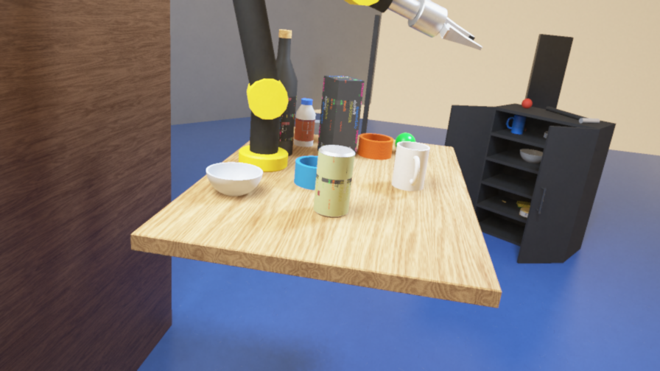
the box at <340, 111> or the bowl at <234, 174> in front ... the bowl
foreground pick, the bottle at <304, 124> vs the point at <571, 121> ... the bottle at <304, 124>
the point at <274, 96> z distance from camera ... 110 cm
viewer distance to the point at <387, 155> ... 134 cm
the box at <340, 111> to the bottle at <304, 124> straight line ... 14 cm
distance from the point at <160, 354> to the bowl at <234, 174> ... 101 cm
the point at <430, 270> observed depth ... 78 cm
